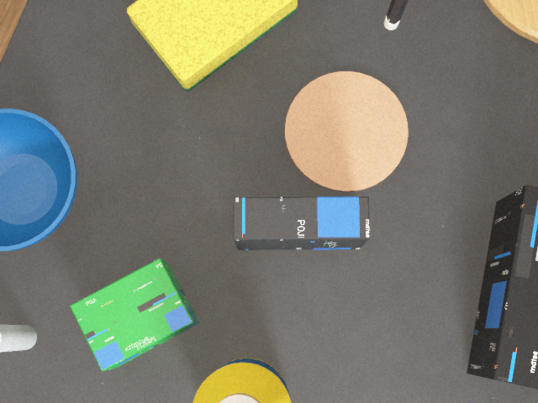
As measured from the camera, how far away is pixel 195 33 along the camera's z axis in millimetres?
579

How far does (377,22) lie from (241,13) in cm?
10.8

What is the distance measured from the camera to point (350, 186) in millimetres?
588

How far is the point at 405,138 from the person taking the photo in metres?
0.593

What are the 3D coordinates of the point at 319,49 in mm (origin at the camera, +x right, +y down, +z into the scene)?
(39, -116, 609)

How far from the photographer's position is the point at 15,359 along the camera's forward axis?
1.881ft

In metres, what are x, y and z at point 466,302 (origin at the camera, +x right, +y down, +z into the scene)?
(0.142, 0.073, 0.578)

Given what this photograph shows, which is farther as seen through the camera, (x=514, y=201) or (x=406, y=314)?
(x=406, y=314)

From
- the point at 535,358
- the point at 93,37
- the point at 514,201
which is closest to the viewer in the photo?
the point at 535,358

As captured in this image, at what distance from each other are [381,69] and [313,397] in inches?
9.79

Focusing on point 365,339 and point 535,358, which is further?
point 365,339

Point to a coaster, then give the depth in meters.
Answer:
(346, 131), 0.594 meters

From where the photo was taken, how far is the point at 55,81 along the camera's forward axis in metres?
0.606

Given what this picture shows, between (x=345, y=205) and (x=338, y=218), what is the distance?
0.010m

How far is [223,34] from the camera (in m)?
0.579

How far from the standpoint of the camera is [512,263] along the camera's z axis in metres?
0.512

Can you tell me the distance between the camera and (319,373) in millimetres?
570

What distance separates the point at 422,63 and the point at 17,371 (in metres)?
0.375
